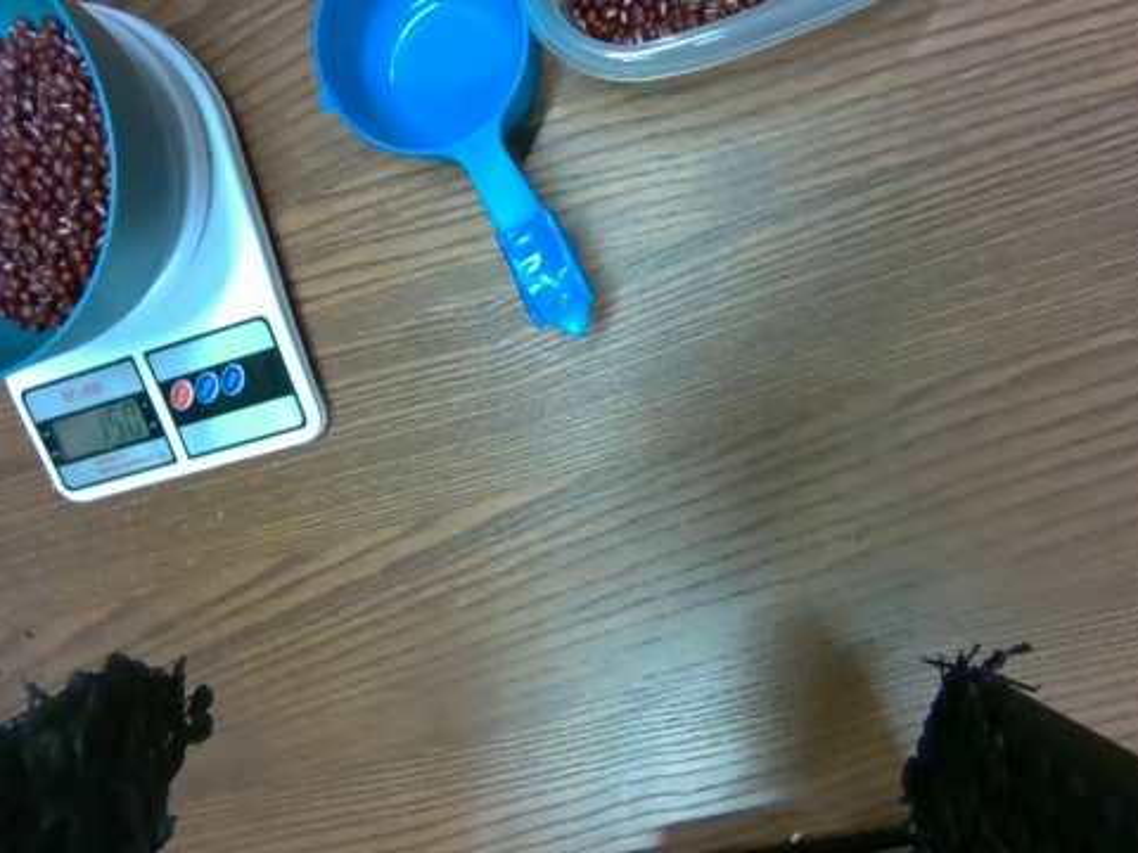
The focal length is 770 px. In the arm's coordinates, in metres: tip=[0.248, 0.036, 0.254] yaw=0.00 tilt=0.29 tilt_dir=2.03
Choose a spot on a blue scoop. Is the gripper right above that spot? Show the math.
Blue scoop: at (427, 62)
Going straight down, the gripper lands at: (640, 406)
Offset right in the image ≈ -0.097 m
Offset up in the image ≈ 0.152 m
Image right, in the arm's axes = (cos(yaw), sin(yaw)) = (cos(0.00), sin(0.00)) = (1.000, 0.000)
Image up, in the arm's axes = (-sin(yaw), cos(yaw)) = (0.000, 1.000)
Move = offset right * image right + offset up * image up = -0.097 * (1.000, 0.000) + 0.152 * (0.000, 1.000) = (-0.097, 0.152) m
Target = tip + move = (0.248, 0.036) + (-0.097, 0.152) = (0.151, 0.188) m
Length of the move = sqrt((-0.097)^2 + 0.152^2) = 0.180 m
Lined up (within 0.02 m)? 0.180 >= 0.02, so no
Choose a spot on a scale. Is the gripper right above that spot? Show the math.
Scale: at (183, 394)
Going straight down, the gripper lands at: (640, 406)
Offset right in the image ≈ -0.217 m
Offset up in the image ≈ 0.003 m
Image right, in the arm's axes = (cos(yaw), sin(yaw)) = (cos(0.00), sin(0.00)) = (1.000, 0.000)
Image up, in the arm's axes = (-sin(yaw), cos(yaw)) = (0.000, 1.000)
Move = offset right * image right + offset up * image up = -0.217 * (1.000, 0.000) + 0.003 * (0.000, 1.000) = (-0.217, 0.003) m
Target = tip + move = (0.248, 0.036) + (-0.217, 0.003) = (0.031, 0.039) m
Length of the move = sqrt((-0.217)^2 + 0.003^2) = 0.217 m
Lined up (within 0.02 m)? 0.217 >= 0.02, so no
